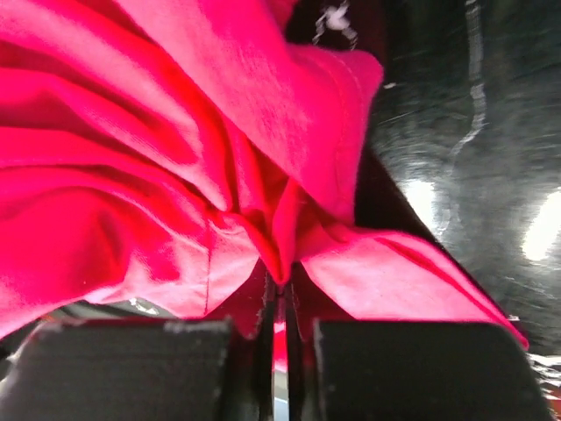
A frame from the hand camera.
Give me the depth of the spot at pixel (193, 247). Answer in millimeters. 154 mm
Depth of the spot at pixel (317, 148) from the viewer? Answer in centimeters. 10 cm
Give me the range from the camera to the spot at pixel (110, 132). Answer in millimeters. 120 mm
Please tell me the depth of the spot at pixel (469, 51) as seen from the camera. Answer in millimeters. 88 mm
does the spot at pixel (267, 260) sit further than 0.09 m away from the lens yes
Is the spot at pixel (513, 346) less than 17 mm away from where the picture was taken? no
